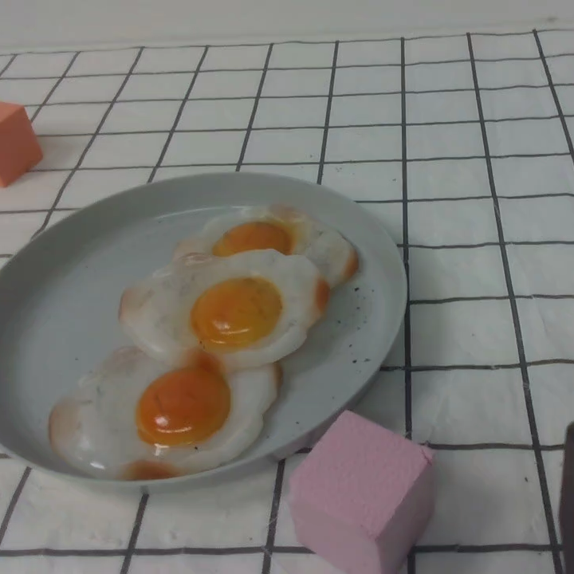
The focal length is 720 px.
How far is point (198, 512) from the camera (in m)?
0.255
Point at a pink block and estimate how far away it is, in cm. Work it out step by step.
Location: (361, 486)
Edges: (296, 467), (425, 529)
Span in the image = sqrt((425 - 296)^2 + (529 - 467)^2) = 143 px
Physical span: about 4.8 cm
Depth = focal length * physical span / span in the image = 720 * 4.8 / 143 = 24.2 cm
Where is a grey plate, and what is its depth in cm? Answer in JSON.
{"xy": [57, 295], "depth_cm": 33.6}
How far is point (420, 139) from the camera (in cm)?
42.8
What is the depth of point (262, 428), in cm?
27.6
